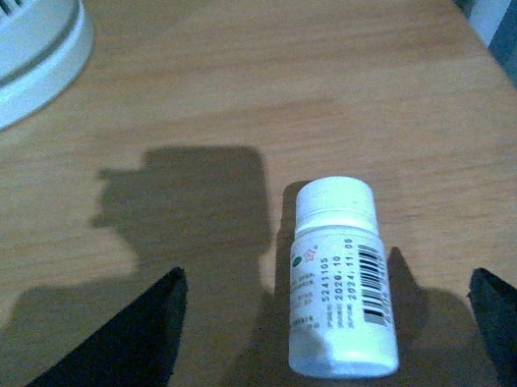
The real-world width of the medicine bottle is close to 1.2 in.
In real life, the medicine bottle is about 2.5 in long.
